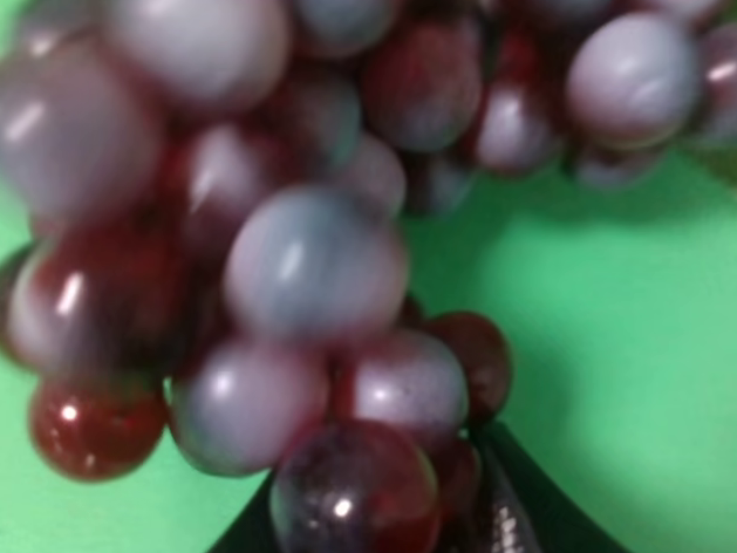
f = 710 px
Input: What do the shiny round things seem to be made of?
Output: They look like smooth, glossy plastic, as if they were artificial fruit.
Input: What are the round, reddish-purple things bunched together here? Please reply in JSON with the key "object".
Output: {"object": "grapes"}
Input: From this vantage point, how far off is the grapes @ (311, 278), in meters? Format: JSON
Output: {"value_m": 0.090}
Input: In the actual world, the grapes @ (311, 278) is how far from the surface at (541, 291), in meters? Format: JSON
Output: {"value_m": 0.079}
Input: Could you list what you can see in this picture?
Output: I can see a bunch of grapes, a bright green surface, and part of a dark gripper at the bottom edge.
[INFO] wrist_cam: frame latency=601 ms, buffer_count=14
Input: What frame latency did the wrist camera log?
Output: The wrist camera logged a frame latency of 601 ms.
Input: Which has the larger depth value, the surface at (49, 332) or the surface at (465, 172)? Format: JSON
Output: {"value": "surface at (465, 172)"}
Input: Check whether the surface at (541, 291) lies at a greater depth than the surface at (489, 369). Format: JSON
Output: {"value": true}
